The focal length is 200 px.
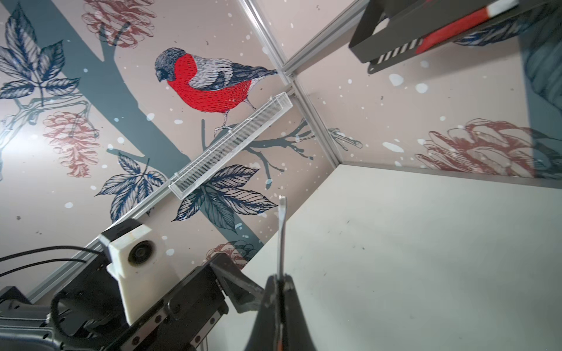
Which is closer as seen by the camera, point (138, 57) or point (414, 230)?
point (414, 230)

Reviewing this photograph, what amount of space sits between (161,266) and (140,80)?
0.597 m

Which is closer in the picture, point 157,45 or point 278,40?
point 157,45

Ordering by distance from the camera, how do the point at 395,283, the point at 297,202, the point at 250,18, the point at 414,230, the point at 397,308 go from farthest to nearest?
the point at 297,202
the point at 250,18
the point at 414,230
the point at 395,283
the point at 397,308

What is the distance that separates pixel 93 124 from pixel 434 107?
34.86 inches

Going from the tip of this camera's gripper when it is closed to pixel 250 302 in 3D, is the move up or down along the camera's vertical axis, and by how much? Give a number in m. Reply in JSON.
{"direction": "down", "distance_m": 0.075}

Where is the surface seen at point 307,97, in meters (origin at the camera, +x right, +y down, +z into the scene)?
(0.106, -0.275, 0.775)

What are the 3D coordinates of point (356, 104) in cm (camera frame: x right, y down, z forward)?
(24.3, -20.1, 62.4)

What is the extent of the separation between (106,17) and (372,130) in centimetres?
82.3

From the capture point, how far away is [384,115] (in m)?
0.570

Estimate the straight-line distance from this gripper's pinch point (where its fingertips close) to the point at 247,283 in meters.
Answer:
0.114

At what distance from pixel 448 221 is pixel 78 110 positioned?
0.937 m

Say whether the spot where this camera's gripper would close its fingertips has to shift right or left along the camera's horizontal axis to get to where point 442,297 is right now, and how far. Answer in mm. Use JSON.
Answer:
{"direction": "right", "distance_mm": 265}

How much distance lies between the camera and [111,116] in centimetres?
56.4

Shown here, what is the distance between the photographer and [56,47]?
0.506 m

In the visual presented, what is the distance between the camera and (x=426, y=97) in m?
0.459

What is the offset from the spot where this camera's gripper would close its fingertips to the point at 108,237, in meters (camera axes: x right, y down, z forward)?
(-0.146, 0.001, 0.074)

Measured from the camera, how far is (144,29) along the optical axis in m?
0.571

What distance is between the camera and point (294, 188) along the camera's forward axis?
2.724 feet

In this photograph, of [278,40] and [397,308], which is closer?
[397,308]

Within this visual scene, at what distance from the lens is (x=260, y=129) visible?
66.8 centimetres

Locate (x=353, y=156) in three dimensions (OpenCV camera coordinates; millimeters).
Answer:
(294, -62, 792)

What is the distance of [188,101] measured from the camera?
637 mm

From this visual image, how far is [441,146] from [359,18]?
352 mm

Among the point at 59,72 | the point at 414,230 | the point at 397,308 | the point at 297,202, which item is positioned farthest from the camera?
the point at 297,202

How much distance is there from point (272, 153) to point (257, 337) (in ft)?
2.370

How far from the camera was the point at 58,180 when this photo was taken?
0.535 metres
